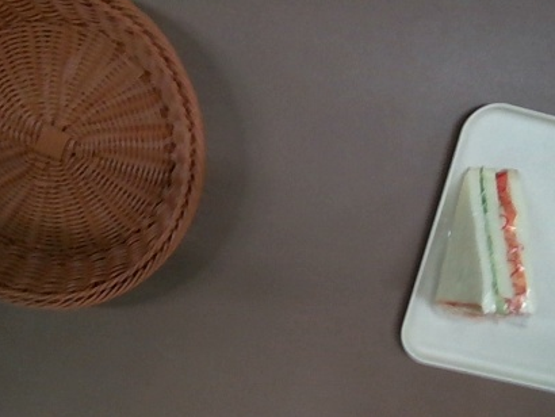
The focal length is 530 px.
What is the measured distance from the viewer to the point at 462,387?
0.540 meters

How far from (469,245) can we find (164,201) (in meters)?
0.280

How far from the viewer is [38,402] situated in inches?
22.38

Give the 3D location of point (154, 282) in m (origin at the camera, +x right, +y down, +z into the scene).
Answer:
(-0.123, 0.075, 0.534)

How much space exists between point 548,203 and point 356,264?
0.641 ft

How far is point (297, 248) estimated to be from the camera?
20.48 inches

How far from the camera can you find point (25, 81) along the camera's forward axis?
487mm

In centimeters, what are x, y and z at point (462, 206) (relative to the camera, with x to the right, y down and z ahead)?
(17.4, -0.2, 48.7)

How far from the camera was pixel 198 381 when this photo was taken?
554 mm

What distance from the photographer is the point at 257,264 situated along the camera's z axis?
0.525m

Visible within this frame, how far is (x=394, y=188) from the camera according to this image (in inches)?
19.85

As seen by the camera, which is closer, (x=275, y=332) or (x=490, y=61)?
(x=490, y=61)

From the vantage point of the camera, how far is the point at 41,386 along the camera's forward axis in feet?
1.851

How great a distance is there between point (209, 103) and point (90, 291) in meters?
0.204

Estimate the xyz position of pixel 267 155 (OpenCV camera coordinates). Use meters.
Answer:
(-0.009, -0.051, 0.504)

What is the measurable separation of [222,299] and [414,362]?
0.689ft

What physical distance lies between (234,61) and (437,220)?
0.243m

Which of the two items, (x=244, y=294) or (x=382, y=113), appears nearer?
(x=382, y=113)

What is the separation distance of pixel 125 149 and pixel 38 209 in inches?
4.15

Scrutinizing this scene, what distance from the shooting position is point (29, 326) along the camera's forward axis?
551 millimetres

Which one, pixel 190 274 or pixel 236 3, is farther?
pixel 190 274
